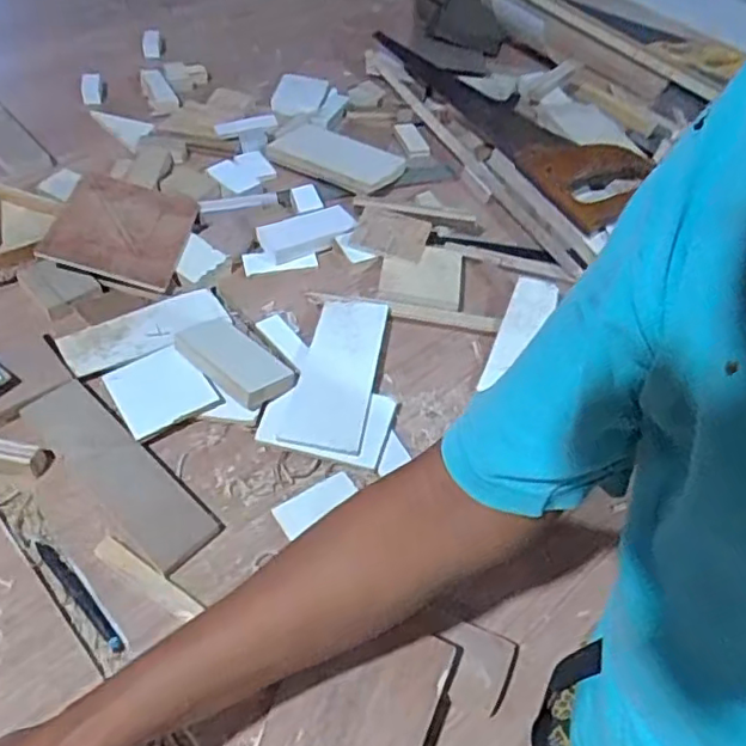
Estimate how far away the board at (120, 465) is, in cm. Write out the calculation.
Edge pixels: (42, 395), (195, 554)
Real size ≈ 16.9 cm
Size in the image = sqrt((195 - 42)^2 + (554 - 395)^2) = 221 px
Focal length ≈ 710 px
Depth = focal length * real size / size in the image = 710 * 16.9 / 221 = 54.3 cm
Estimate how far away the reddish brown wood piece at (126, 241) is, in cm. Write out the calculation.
Edge pixels: (58, 212), (183, 253)
Real size ≈ 12.8 cm
Size in the image = sqrt((183 - 58)^2 + (253 - 212)^2) = 132 px
Depth = focal length * real size / size in the image = 710 * 12.8 / 132 = 68.8 cm
